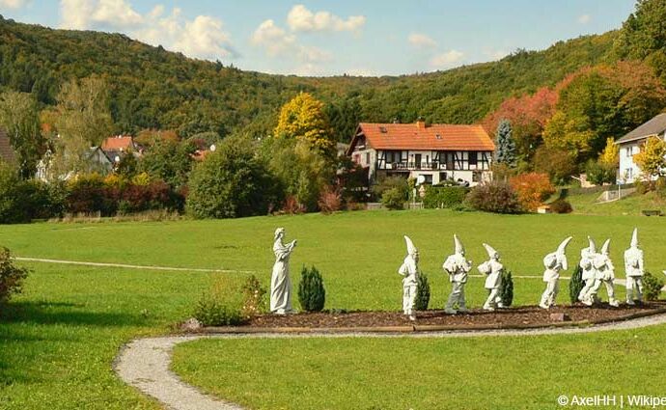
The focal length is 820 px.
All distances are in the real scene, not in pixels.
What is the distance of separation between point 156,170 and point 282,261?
6143 centimetres

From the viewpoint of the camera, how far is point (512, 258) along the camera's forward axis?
37844mm

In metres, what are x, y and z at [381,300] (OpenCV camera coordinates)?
(1.38, 2.71, 23.33)

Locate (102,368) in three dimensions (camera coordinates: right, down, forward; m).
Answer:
(-3.81, 2.70, 13.59)

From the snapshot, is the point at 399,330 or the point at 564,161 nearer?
the point at 399,330

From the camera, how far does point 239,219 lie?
64125 mm

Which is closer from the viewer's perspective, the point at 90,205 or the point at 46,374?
the point at 46,374

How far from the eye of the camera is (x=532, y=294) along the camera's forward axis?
80.8ft

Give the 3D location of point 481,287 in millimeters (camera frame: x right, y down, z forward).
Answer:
(4935, 2733, 27375)

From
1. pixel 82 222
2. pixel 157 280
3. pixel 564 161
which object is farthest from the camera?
pixel 564 161

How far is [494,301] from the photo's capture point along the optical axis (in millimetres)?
19703

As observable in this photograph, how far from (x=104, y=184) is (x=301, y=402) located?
60.8m

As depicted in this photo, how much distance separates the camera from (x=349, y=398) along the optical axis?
38.1 ft

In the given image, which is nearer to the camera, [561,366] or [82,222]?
[561,366]

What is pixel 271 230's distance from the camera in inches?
2130

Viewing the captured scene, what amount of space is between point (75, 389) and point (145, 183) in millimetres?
61232

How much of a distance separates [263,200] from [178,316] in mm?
50333

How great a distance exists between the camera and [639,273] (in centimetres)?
2066

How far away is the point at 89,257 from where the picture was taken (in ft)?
127

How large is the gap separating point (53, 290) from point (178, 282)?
461 centimetres

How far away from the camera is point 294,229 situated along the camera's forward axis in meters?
54.6

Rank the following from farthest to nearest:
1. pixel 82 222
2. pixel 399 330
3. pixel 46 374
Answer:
pixel 82 222 > pixel 399 330 > pixel 46 374

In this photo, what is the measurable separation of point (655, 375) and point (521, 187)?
54.9 m
